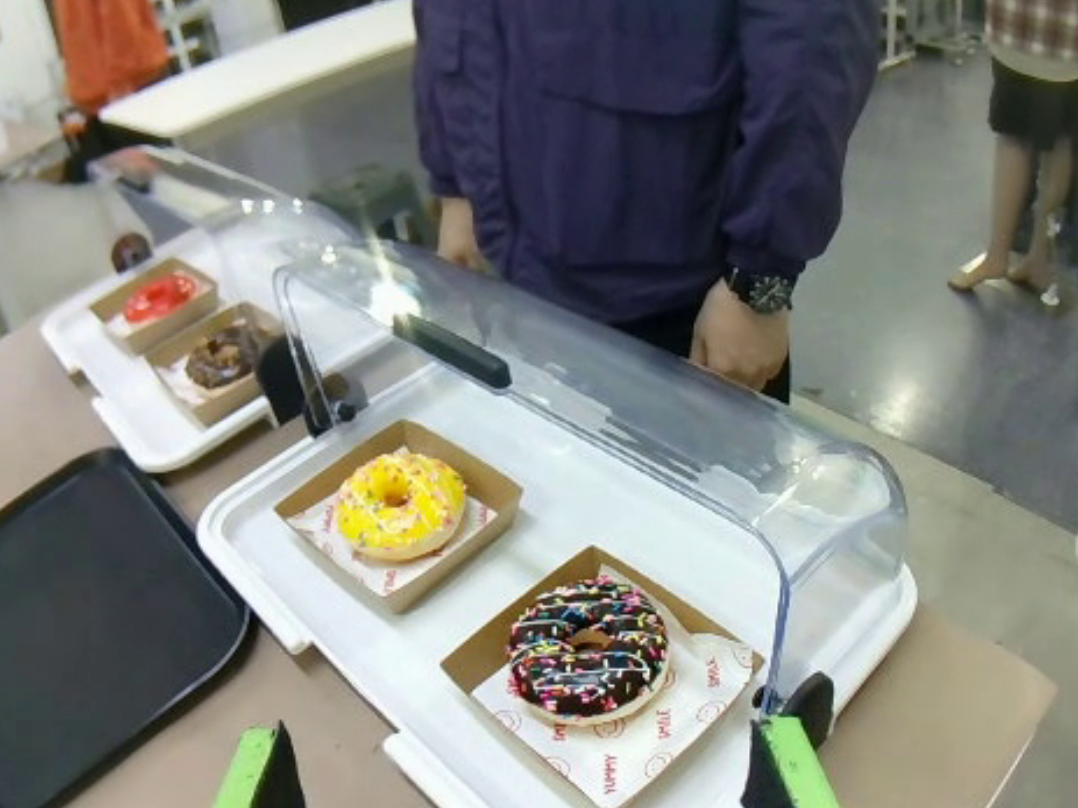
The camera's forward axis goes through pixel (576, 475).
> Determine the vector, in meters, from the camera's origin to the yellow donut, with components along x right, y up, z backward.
[-0.127, -0.020, -0.603]
